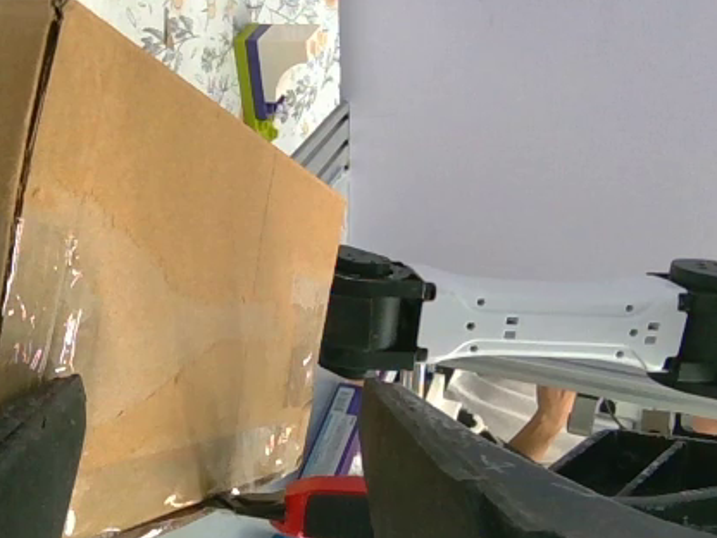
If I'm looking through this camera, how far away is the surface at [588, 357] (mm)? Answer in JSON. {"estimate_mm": 571}
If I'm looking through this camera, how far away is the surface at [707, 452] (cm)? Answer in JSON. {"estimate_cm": 25}
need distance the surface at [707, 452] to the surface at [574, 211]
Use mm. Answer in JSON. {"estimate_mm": 602}
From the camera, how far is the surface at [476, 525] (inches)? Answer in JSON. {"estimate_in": 3}
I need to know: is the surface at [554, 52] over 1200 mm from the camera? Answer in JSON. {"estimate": false}
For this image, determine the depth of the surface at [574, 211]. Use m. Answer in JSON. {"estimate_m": 0.83}
